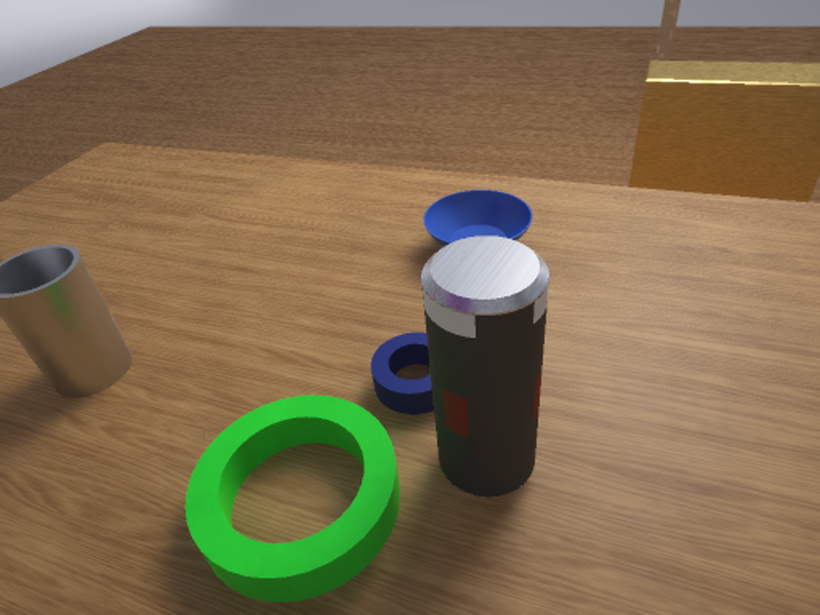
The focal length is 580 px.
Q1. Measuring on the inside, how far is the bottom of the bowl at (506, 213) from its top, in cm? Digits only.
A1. 2.3

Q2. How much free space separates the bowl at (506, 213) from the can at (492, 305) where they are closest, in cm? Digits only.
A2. 14.6

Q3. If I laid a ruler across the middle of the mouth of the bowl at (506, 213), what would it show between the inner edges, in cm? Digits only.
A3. 8.6

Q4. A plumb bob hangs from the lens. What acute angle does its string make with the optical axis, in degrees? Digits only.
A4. 51

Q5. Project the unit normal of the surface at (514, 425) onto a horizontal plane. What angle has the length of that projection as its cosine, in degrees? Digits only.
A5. 0

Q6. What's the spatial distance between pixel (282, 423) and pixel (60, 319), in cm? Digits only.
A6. 15.5

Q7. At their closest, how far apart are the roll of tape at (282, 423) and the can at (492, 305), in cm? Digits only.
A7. 2.3

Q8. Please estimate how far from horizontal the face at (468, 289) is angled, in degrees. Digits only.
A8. 1

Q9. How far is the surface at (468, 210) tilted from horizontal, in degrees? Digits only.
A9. 48

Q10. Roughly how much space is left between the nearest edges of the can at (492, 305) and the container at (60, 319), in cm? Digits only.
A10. 23.1

